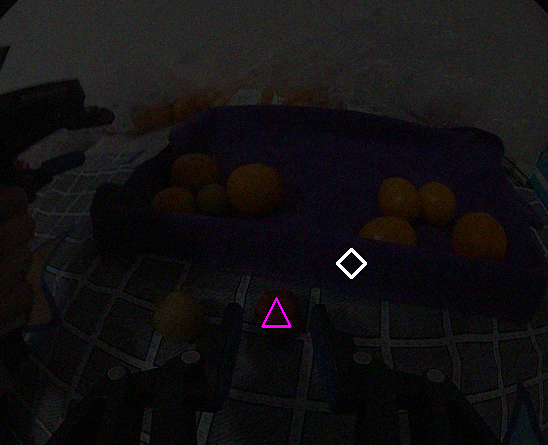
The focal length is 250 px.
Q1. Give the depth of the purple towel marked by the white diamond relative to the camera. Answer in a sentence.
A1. The camera sees the purple towel marked by the white diamond at a depth of 12.1 centimetres.

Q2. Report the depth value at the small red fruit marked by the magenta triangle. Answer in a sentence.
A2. The small red fruit marked by the magenta triangle is at a depth of 11.2 centimetres.

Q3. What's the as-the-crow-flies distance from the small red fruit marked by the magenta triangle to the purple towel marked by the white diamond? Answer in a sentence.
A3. In the real scene, the small red fruit marked by the magenta triangle and the purple towel marked by the white diamond are separated by 4.5 centimetres, point to point.

